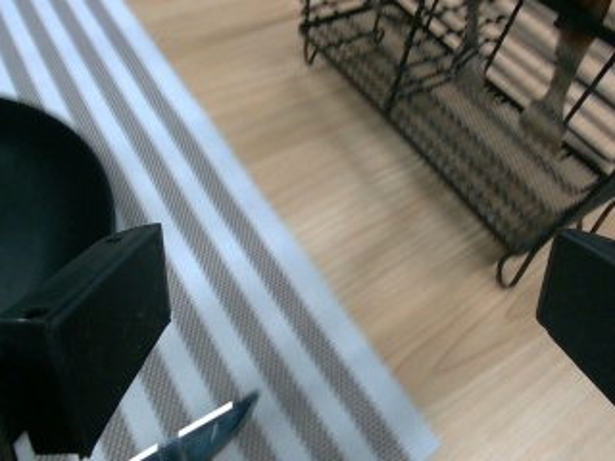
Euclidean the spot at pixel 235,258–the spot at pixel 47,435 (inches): 6
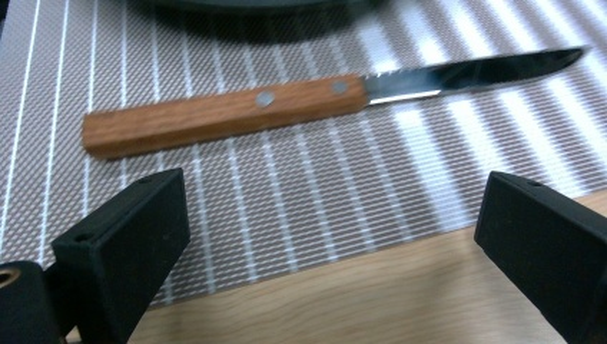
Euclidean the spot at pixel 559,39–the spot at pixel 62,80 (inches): 9
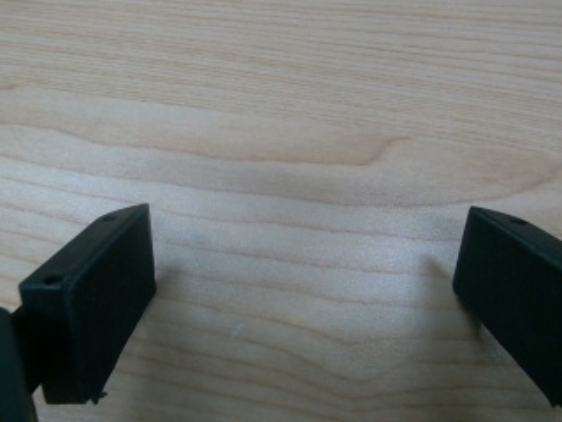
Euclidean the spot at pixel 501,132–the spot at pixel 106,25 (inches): 7
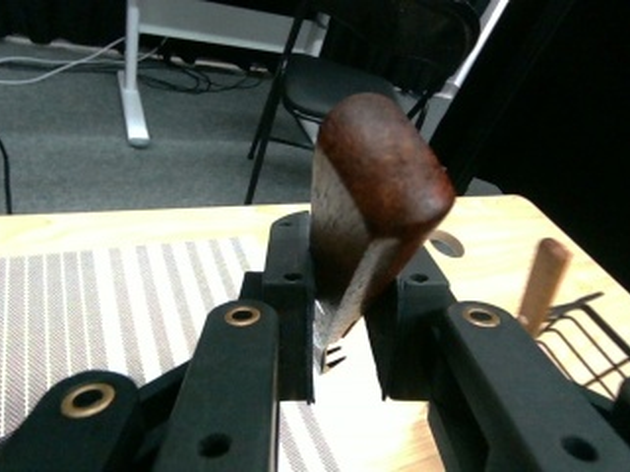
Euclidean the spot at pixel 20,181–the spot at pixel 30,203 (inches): 4
